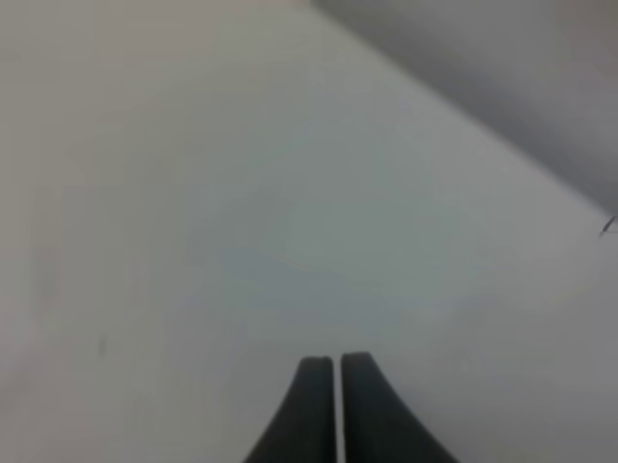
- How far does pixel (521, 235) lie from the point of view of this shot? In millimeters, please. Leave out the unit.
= 262
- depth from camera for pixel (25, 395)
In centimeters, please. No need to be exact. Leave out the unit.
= 21
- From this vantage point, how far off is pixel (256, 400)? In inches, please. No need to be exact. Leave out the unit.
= 8
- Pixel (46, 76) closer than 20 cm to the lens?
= no
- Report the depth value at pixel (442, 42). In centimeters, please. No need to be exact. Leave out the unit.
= 30
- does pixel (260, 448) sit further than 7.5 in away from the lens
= no
